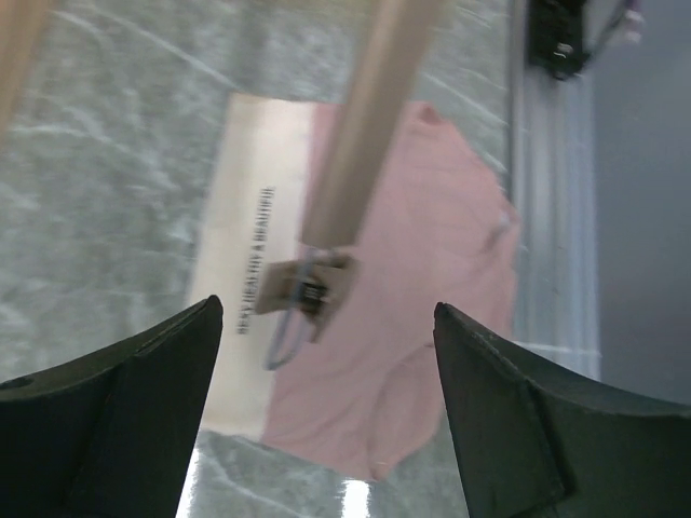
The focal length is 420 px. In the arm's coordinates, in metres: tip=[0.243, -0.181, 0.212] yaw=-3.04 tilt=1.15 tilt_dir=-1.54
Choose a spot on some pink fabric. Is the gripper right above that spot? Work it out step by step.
Pink fabric: at (356, 404)
Going straight down, the gripper lands at: (297, 346)
Error right in the picture: about 0.051 m
Error up in the picture: about -0.044 m
Picture right, in the arm's axes = (cos(yaw), sin(yaw)) = (cos(-3.04), sin(-3.04)) = (-0.995, -0.101)
Picture up, in the arm's axes = (-sin(yaw), cos(yaw)) = (0.101, -0.995)
Move = error right * picture right + error up * picture up = 0.051 * (-0.995, -0.101) + (-0.044) * (0.101, -0.995) = (-0.055, 0.039) m
Target = tip + move = (0.243, -0.181) + (-0.055, 0.039) = (0.188, -0.142) m
Length of the move = sqrt((-0.055)^2 + 0.039^2) = 0.067 m
Lined up (within 0.02 m)? 0.067 >= 0.02, so no
